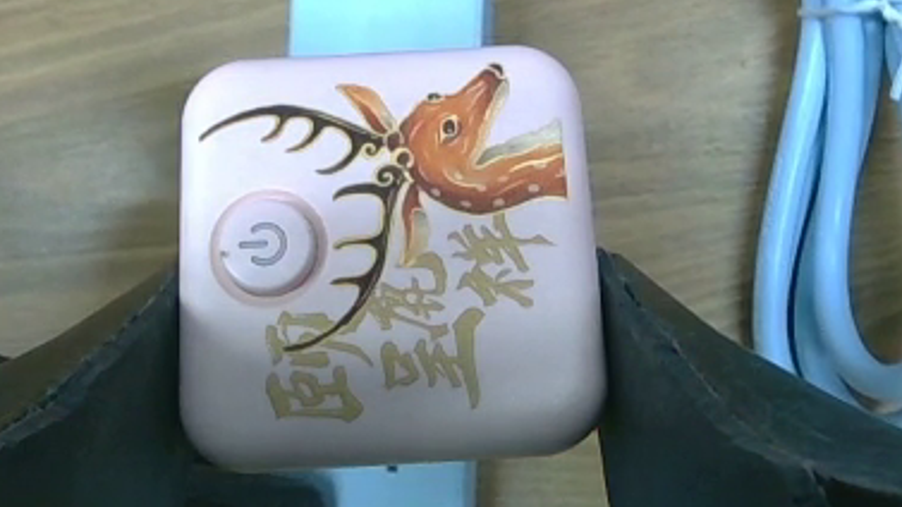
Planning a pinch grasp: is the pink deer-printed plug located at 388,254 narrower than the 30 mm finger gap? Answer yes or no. No
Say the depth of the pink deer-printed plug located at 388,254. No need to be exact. Estimated at 12 cm.
